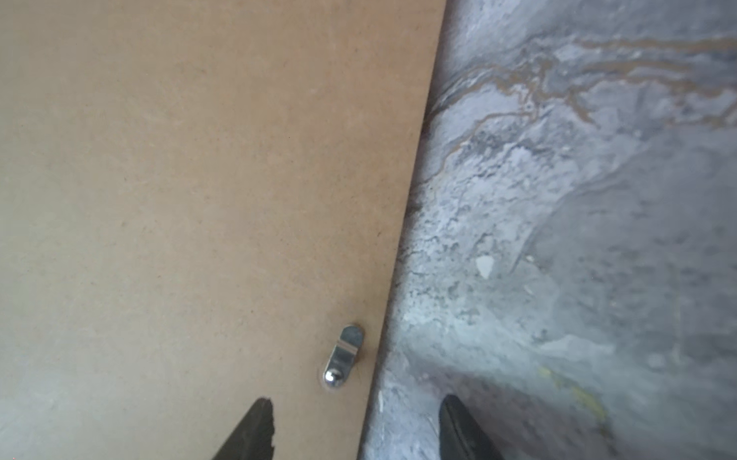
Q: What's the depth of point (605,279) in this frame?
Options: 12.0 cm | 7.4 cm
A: 7.4 cm
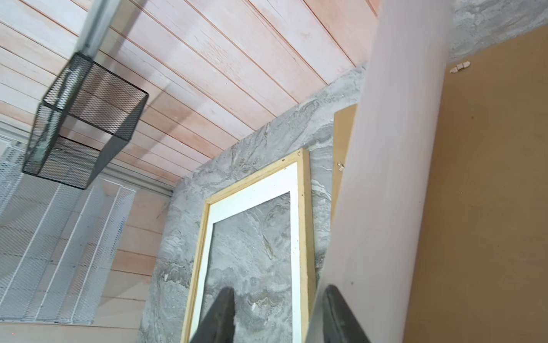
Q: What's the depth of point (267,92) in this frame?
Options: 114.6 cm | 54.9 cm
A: 54.9 cm
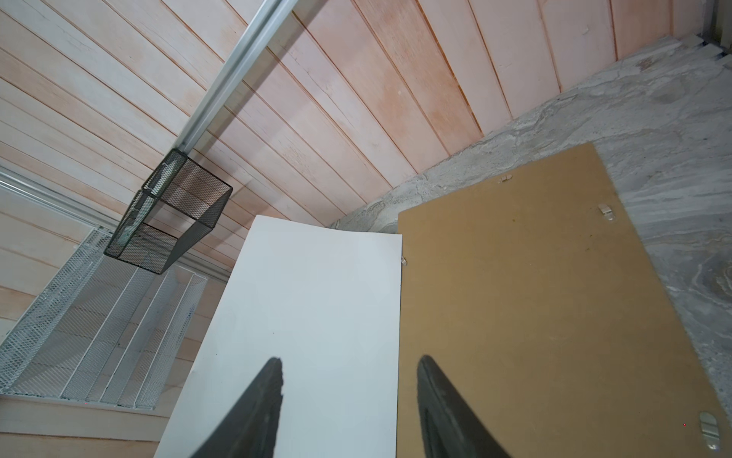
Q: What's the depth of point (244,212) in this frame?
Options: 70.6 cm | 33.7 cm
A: 70.6 cm
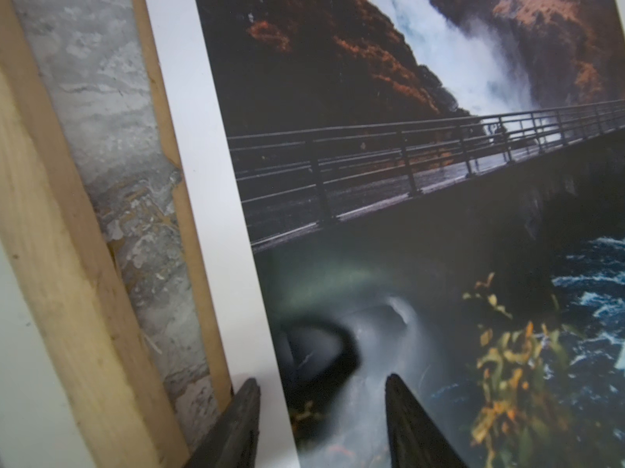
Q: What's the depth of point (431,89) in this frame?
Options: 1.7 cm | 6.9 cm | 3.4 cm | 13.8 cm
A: 13.8 cm
